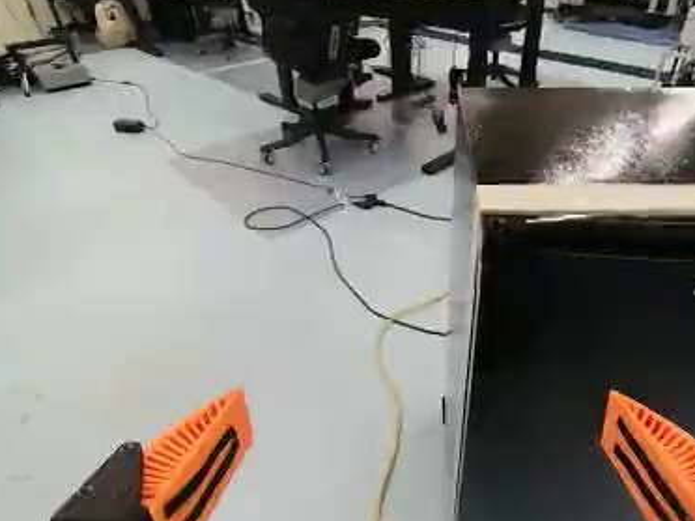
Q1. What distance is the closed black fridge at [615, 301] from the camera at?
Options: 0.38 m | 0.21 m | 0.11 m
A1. 0.38 m

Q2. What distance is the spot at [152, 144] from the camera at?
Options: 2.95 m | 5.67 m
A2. 2.95 m

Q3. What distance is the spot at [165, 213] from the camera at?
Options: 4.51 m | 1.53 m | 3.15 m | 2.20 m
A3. 2.20 m

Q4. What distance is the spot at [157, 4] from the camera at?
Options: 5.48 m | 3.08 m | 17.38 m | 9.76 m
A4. 5.48 m

